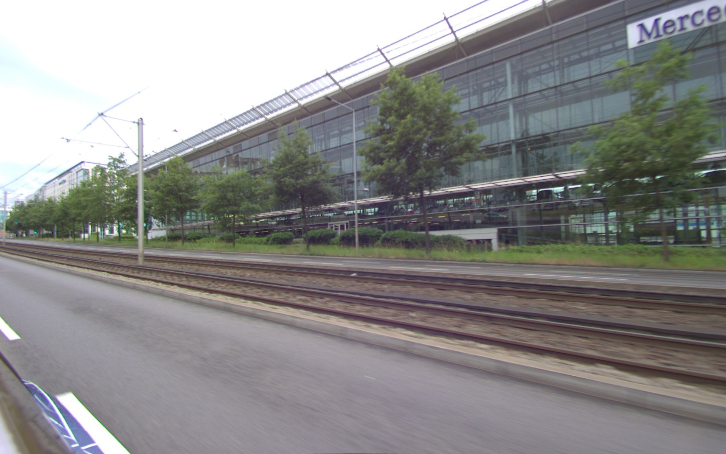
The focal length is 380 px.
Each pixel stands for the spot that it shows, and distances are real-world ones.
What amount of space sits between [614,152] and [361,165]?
13353 mm

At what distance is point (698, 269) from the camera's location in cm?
1535

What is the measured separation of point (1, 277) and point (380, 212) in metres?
55.6

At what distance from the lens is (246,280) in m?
12.5

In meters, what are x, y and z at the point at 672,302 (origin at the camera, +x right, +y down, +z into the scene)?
(5.45, 1.29, 6.51)

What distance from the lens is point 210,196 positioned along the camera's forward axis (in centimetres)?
3888

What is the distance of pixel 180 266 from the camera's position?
1815 cm

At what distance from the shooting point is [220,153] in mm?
67255

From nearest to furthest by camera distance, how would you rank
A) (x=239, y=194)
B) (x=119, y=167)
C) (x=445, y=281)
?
(x=445, y=281) → (x=239, y=194) → (x=119, y=167)

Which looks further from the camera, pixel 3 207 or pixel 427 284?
pixel 3 207

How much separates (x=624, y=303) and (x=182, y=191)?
47487 mm

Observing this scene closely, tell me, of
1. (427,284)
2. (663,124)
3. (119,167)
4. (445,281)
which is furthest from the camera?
(119,167)

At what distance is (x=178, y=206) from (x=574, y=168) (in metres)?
42.7

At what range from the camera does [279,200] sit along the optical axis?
33885 mm

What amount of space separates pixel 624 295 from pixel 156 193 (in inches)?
1982

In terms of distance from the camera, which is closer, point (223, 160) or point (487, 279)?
point (487, 279)

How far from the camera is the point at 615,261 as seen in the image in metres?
17.8

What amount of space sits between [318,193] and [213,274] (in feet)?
57.1

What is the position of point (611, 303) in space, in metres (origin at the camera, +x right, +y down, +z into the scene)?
(4.77, 1.43, 7.08)

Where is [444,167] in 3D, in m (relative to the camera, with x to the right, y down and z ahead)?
(5.94, -3.81, 25.62)

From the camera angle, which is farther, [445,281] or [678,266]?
[678,266]

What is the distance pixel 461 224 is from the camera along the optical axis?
123ft

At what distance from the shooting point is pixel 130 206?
54483 mm
